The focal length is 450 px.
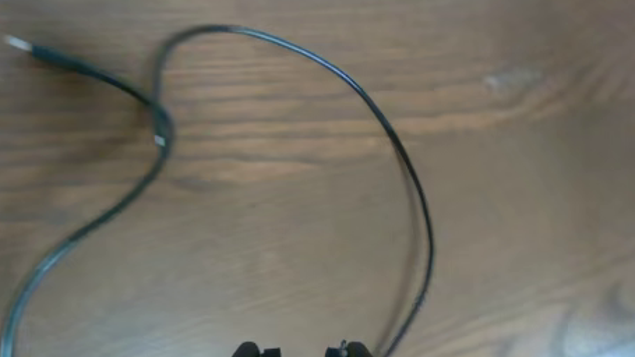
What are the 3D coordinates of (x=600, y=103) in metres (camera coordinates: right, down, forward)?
(0.315, -0.082, 0.517)

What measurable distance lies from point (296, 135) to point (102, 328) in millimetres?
183

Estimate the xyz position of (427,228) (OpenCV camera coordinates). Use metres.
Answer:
(0.089, 0.041, 0.370)

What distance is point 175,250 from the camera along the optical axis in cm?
28.2

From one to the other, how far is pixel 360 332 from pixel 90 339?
178mm

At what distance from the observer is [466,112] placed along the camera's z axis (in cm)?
42.4

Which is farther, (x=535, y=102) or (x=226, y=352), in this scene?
(x=535, y=102)

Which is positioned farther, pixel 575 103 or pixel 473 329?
pixel 575 103

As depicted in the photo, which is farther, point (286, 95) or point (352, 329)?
point (286, 95)

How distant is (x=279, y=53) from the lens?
0.354 metres

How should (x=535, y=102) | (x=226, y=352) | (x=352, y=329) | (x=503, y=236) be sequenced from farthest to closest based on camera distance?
(x=535, y=102) > (x=503, y=236) > (x=352, y=329) > (x=226, y=352)

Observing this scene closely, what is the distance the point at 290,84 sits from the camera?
1.152 feet

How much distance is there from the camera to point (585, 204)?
0.462 m

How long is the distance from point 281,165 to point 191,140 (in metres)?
0.065

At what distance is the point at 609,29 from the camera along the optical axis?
56.2cm

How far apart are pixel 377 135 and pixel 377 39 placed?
8.9cm

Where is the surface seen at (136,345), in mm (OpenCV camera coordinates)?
(-107, 98, 258)

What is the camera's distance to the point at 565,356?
399mm

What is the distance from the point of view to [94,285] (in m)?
0.257

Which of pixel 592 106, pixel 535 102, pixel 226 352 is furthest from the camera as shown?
pixel 592 106

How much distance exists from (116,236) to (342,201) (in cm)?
16.0

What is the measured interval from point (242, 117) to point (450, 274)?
0.676 feet

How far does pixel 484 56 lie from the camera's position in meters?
0.454
